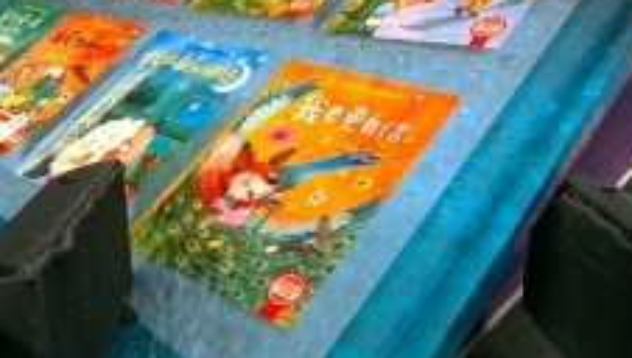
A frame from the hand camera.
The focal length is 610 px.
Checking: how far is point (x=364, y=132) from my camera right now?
about 4.5in
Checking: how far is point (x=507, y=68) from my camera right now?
about 4.5in
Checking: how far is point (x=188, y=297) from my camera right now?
about 3.5in
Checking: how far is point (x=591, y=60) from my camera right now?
about 4.3in
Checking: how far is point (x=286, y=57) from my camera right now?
about 5.4in
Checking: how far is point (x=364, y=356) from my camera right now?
about 3.4in
